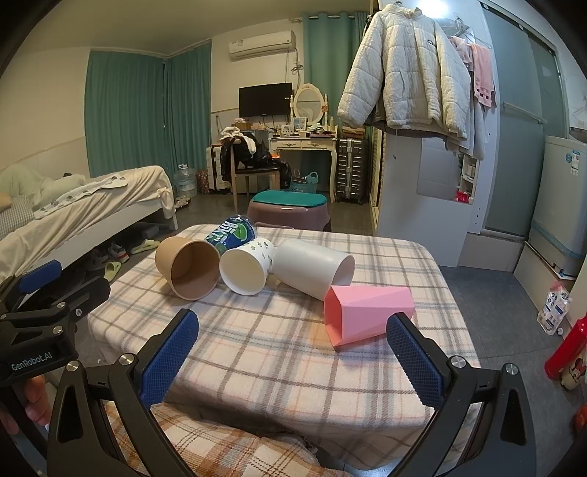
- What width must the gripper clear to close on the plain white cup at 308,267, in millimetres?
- 67 millimetres, roughly.
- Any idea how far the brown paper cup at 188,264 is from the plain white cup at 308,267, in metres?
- That's roughly 0.215 metres.
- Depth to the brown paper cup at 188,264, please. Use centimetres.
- The depth is 36.3 centimetres.
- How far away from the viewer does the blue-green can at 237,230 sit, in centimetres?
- Estimated at 38.1 centimetres.
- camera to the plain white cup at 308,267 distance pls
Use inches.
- Roughly 11.4 inches.
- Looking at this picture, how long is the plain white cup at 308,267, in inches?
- I'd put the plain white cup at 308,267 at 4.5 inches.
